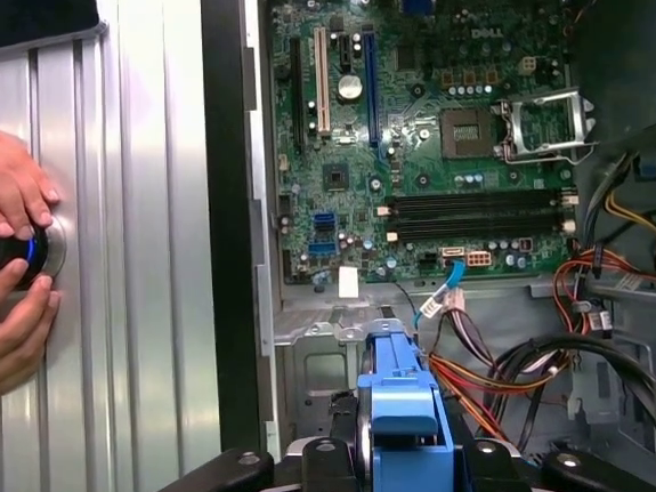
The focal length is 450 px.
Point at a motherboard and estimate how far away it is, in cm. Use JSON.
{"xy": [396, 186], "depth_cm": 37.2}
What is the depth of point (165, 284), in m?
0.39
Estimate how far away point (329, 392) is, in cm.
38.3
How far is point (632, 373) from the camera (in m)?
0.28
